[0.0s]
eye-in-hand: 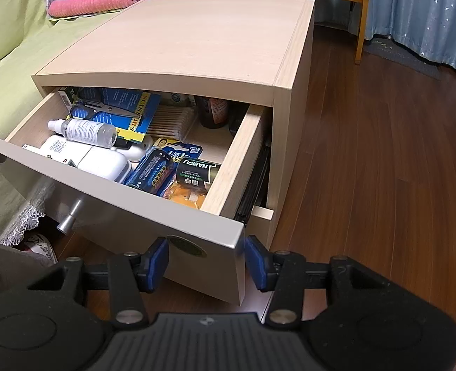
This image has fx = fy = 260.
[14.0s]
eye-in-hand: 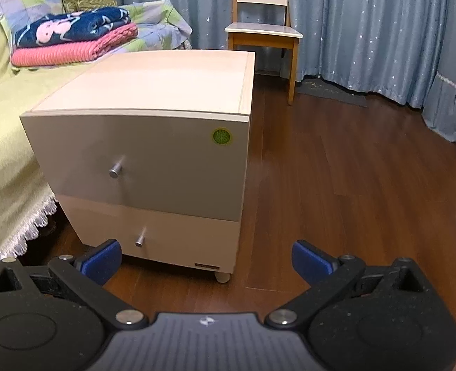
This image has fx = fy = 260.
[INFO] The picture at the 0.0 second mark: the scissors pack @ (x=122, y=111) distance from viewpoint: 30.1 centimeters.
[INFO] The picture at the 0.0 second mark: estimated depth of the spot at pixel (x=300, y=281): 7.6 centimeters.
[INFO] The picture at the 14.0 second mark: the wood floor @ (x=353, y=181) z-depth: 95.4 centimeters.
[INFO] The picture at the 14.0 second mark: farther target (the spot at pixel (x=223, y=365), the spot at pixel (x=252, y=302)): The spot at pixel (x=252, y=302).
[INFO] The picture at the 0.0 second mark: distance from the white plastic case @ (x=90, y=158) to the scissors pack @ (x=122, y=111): 7.6 centimeters.
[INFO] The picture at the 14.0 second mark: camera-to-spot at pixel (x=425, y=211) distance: 83.8 centimeters.
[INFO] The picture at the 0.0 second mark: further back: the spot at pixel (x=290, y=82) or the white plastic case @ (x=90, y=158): The white plastic case @ (x=90, y=158).
